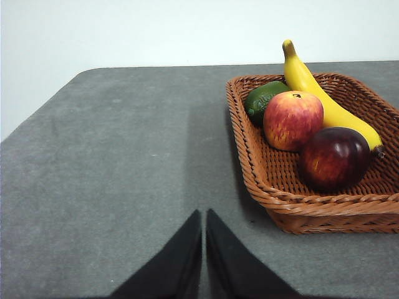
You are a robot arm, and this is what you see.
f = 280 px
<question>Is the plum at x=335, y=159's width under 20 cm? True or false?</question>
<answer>True.</answer>
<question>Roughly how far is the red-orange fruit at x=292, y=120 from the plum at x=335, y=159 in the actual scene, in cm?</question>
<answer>7.5 cm.</answer>
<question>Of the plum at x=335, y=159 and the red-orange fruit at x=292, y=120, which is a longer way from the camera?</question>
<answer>The red-orange fruit.</answer>
